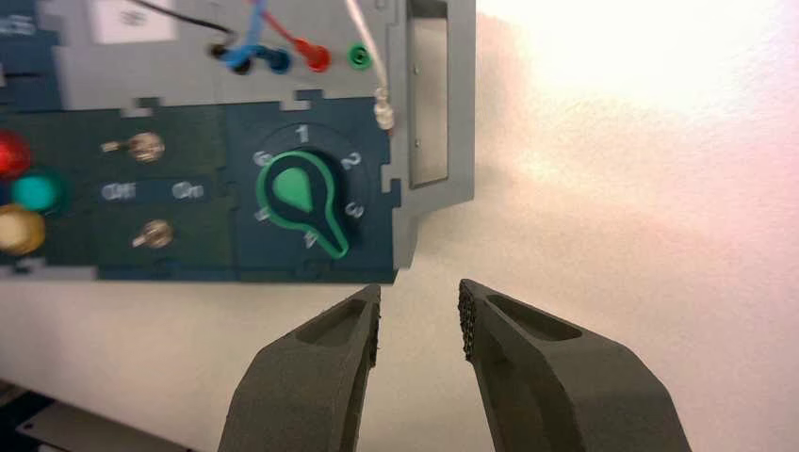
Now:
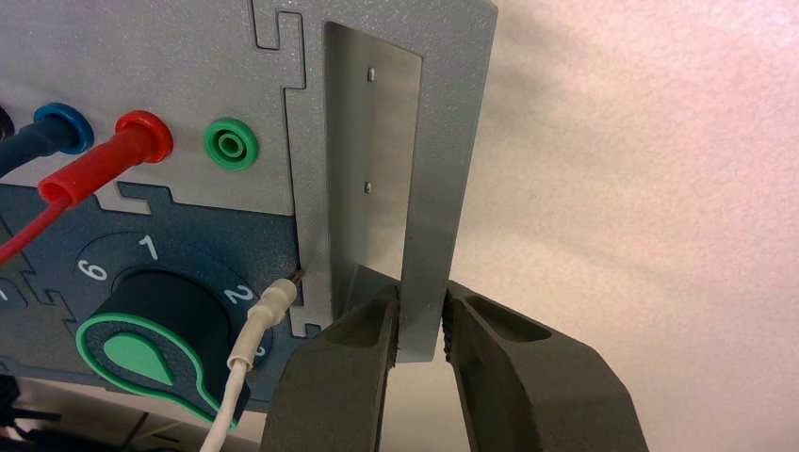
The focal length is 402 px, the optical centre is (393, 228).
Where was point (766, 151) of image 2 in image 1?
[630, 135]
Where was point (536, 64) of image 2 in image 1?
[484, 96]
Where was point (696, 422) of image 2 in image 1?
[687, 394]
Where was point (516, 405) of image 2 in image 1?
on the gripper
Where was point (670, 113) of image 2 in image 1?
[567, 117]
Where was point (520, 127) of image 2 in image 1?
[482, 134]
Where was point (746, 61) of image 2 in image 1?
[597, 85]
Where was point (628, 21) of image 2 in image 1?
[528, 70]
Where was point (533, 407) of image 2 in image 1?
on the gripper
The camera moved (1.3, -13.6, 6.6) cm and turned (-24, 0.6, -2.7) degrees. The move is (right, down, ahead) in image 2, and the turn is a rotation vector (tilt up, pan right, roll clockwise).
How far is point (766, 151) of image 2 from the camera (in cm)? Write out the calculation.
Same point in image 1: (630, 135)
Lens distortion: small
Corrected for the turn = (630, 135) rotated by (24, -0.6, 2.7) degrees = (683, -58)
Shift in y = -58 - 151 = -209 px
Pixels from centre = -58 - 228 = -286 px
Depth = (focal length * move down - pixels from centre * move ahead) / shift = (402 * (-13.6) - (-286) * 6.6) / (-209) = (-5467.2 - (-1887.6)) / (-209) = -3579.6 / (-209) = 17.1 cm
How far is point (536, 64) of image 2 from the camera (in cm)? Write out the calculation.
Same point in image 1: (484, 96)
Lens distortion: small
Corrected for the turn = (484, 96) rotated by (24, -0.6, 2.7) degrees = (517, -129)
Shift in y = -129 - 64 = -193 px
Pixels from centre = -129 - 228 = -357 px
Depth = (focal length * move down - pixels from centre * move ahead) / shift = (402 * (-13.6) - (-357) * 6.6) / (-193) = (-5467.2 - (-2356.2)) / (-193) = -3111 / (-193) = 16.1 cm
